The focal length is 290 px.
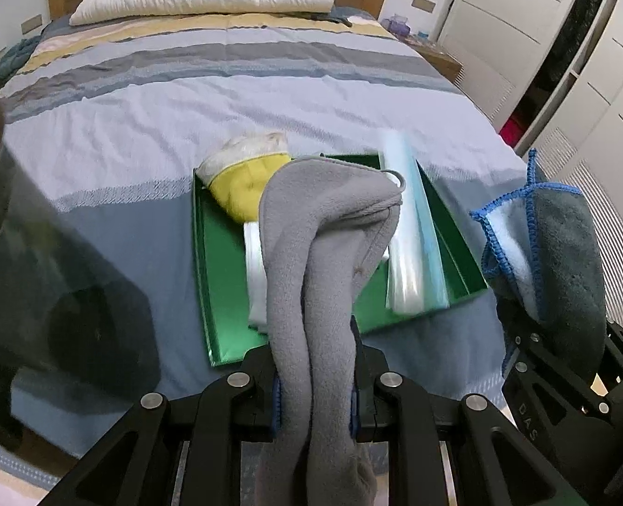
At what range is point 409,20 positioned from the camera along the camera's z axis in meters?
1.20

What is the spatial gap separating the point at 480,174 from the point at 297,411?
507 millimetres

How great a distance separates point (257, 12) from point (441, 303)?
1.06m

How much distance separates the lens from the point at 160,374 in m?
0.20

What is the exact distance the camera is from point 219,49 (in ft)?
1.79

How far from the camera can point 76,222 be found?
0.25m

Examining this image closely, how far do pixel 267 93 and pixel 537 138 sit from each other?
134.7 cm

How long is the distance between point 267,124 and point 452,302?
0.34 m

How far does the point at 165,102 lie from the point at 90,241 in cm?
27.6

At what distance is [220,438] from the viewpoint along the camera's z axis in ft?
0.18

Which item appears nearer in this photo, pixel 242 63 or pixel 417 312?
pixel 417 312

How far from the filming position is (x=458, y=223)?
356 mm

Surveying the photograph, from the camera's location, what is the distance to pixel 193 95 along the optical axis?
1.348ft

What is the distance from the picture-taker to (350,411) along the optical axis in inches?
2.96

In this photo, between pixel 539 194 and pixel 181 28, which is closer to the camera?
pixel 539 194

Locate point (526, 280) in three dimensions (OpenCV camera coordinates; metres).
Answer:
(0.118, 0.015, 0.126)

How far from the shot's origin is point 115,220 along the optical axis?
0.868 ft

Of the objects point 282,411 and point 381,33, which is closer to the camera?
point 282,411

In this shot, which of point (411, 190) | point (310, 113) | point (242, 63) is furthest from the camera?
point (242, 63)

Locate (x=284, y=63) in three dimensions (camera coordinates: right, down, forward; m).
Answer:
(-0.057, -0.409, 0.529)

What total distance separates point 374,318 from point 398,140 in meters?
0.24

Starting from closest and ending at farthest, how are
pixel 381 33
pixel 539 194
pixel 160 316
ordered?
pixel 539 194, pixel 160 316, pixel 381 33

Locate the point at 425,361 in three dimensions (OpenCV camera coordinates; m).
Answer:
(0.110, 0.105, 0.252)
